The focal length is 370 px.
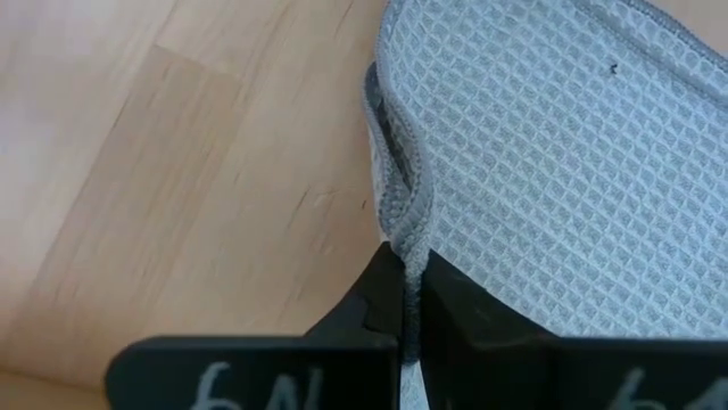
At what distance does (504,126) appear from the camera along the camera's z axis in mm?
151

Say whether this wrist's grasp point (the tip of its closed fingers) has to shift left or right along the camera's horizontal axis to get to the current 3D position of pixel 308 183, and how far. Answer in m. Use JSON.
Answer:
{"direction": "left", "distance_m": 0.032}

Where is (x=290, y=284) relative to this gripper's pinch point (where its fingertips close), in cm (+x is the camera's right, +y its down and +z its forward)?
(-3.9, 1.2, 3.6)

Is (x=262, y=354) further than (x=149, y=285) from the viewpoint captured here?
No

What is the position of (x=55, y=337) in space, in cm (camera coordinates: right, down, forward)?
(-11.6, 4.9, 13.8)

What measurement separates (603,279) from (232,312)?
0.494 ft

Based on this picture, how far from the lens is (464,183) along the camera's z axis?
0.484 feet

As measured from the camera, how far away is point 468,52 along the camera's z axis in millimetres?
151

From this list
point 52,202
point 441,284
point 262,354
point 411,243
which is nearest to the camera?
point 262,354

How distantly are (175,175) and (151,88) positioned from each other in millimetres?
37

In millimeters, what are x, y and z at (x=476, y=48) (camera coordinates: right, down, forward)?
(46, -65, 151)

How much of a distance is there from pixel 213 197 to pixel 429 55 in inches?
4.08

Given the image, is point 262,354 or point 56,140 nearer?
point 262,354

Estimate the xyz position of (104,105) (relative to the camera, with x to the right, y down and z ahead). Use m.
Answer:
(-0.102, -0.040, 0.145)

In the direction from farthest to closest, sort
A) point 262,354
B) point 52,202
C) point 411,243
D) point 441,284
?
point 52,202 → point 411,243 → point 441,284 → point 262,354

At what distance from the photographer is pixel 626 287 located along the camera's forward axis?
0.152m

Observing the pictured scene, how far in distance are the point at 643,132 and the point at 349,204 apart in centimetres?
12.8

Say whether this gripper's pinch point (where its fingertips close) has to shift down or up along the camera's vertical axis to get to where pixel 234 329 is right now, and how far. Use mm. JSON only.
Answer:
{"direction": "down", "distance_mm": 29}

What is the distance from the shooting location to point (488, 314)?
67 millimetres

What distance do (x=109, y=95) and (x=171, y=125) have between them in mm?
27

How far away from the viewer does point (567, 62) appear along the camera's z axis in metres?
0.154

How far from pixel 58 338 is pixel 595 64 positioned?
0.788 feet

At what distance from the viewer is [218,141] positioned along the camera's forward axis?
14.7 cm

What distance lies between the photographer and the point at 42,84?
14.4cm

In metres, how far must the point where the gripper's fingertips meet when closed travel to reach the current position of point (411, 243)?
0.010

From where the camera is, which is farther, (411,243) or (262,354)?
(411,243)

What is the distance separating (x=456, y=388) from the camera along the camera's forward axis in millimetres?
60
